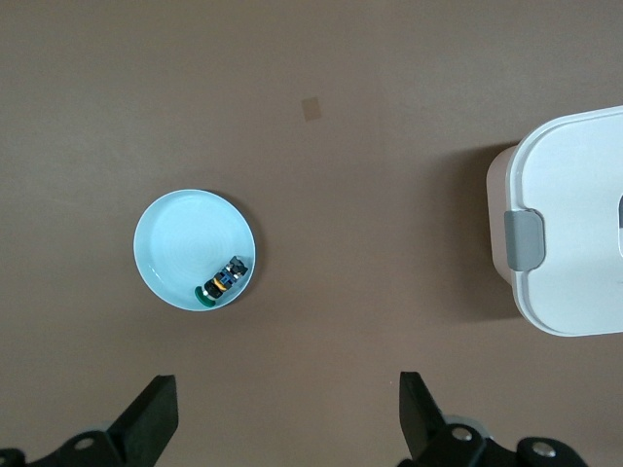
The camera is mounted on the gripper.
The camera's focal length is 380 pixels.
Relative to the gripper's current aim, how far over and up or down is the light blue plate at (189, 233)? 180 mm left; 32 mm up
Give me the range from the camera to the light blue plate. ~571 mm
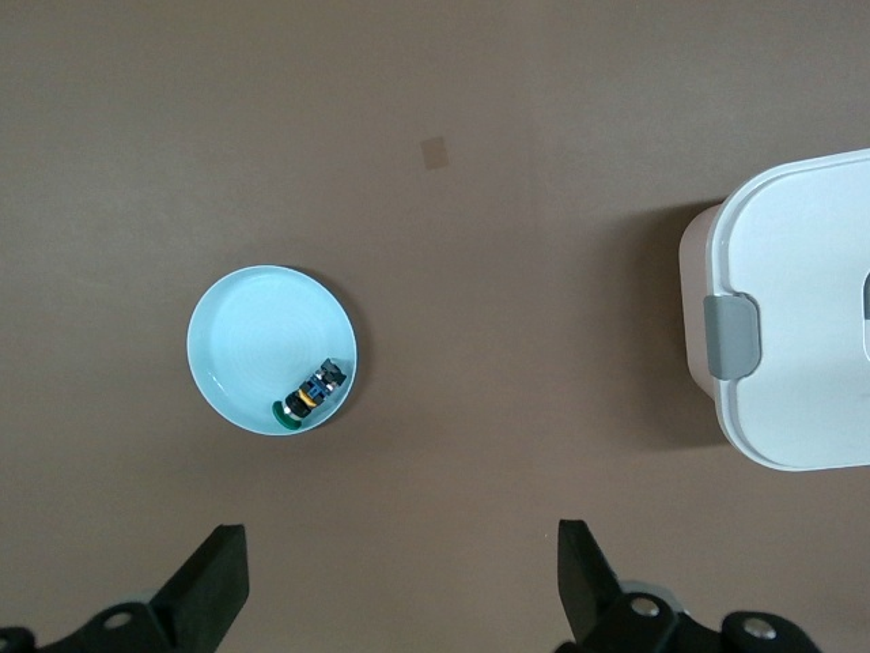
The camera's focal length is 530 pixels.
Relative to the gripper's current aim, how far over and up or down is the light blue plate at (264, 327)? 180 mm left; 32 mm up
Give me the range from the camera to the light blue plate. ~571 mm
